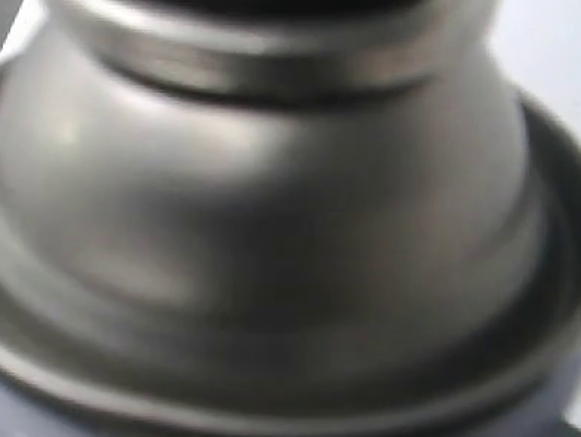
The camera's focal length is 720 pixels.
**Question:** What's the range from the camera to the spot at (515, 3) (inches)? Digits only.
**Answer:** 7.9

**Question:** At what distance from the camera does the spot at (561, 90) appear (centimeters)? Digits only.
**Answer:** 18.7

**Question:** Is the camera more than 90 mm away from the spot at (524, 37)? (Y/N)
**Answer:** Y

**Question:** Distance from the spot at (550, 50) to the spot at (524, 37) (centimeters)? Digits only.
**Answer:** 0.9

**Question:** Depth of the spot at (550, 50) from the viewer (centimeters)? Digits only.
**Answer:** 19.2

